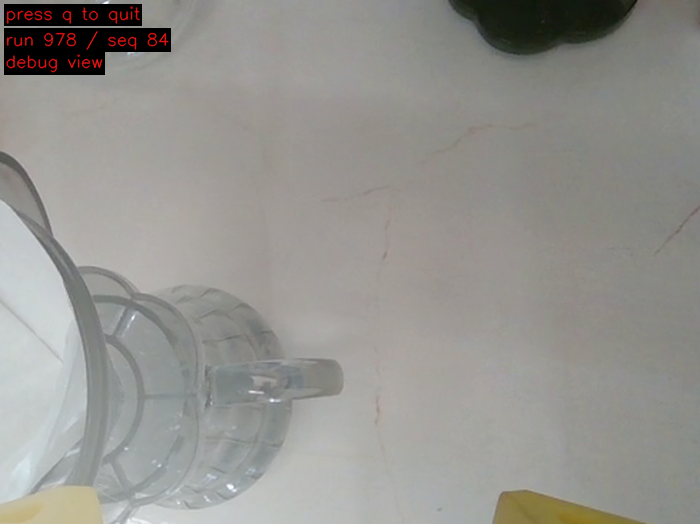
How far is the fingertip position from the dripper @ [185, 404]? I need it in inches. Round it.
4in
